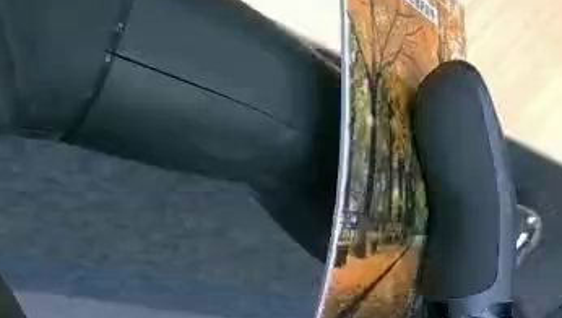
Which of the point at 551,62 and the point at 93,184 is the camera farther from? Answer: the point at 93,184
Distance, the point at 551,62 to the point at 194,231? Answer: around 1.25 meters
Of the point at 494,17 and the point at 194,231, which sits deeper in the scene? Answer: the point at 194,231
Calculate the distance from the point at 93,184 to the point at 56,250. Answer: around 0.20 meters
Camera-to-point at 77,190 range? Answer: around 1.39 meters
